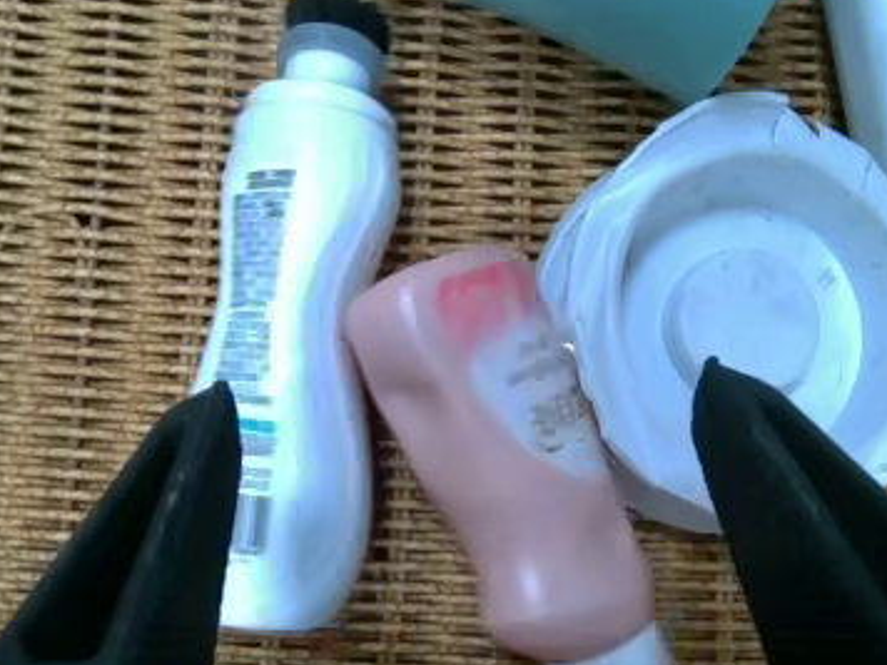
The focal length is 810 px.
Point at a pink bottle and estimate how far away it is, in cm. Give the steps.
Pixel: (521, 481)
Endpoints: (450, 525), (605, 452)
Apparent span = √((605 − 450)² + (525 − 452)²) = 171 px
True span ≈ 3.8 cm
Distance = focal length × true span / apparent span = 810 × 3.8 / 171 = 18.0 cm
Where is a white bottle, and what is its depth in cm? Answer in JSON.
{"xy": [292, 357], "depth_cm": 17.5}
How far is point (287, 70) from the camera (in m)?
0.189
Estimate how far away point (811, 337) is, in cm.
19.8
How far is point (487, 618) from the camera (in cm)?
18.1
